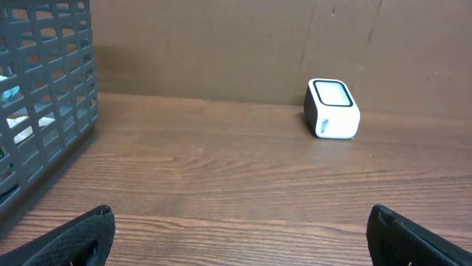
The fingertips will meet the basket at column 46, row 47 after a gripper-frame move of 209 millimeters left, 42 millimeters up and 205 millimeters forward.
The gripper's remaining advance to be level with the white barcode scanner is 368 millimeters.
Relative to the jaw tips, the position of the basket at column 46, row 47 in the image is higher.
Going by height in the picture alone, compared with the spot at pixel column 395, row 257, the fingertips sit higher.
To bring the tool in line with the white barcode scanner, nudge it right.
